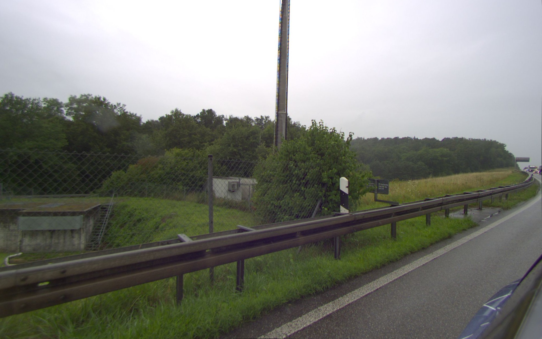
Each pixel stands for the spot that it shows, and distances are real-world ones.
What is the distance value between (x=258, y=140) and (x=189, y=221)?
2314cm

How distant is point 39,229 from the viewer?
22.1m

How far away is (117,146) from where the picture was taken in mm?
55449

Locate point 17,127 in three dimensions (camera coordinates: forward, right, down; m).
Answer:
(41.98, -37.48, -5.58)

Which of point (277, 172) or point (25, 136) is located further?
point (25, 136)

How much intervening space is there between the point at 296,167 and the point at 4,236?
27772mm

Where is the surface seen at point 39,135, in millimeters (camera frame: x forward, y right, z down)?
(51469, -41798, -5477)

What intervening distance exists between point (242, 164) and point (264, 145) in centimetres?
482

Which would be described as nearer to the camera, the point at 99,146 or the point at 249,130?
the point at 249,130

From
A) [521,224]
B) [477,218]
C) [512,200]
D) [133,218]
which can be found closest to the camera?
[521,224]

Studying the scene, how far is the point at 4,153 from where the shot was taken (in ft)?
135

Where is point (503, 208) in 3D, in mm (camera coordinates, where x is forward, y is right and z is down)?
(10690, 9005, 1531)

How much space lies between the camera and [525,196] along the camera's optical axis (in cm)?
1519

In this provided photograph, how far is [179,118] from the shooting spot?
224 feet

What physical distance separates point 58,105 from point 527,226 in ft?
271

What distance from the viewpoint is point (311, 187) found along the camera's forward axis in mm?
5647

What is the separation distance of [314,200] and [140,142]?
59006mm

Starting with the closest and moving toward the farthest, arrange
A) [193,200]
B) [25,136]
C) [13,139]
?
[193,200], [13,139], [25,136]

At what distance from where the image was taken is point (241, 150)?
50.8m

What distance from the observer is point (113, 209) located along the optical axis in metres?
27.2

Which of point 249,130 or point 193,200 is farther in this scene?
point 249,130

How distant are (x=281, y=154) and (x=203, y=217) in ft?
62.6

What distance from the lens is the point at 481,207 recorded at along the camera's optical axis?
1098cm
